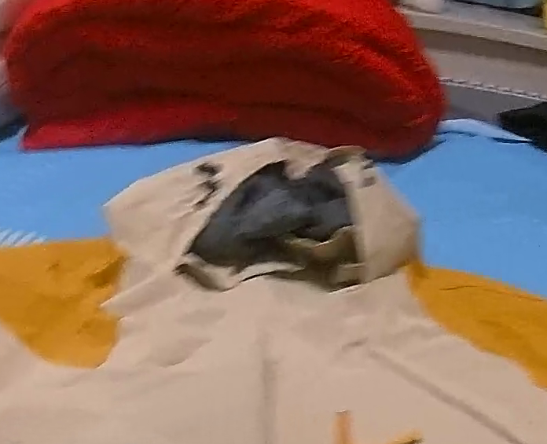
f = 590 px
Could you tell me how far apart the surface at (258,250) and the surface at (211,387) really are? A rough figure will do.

Straight line: 6 inches.

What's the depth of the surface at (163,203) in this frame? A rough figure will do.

Around 19 inches.

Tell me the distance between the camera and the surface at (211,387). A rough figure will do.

Its depth is about 14 inches.

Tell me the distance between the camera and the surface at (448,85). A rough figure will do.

The depth is 46 inches.

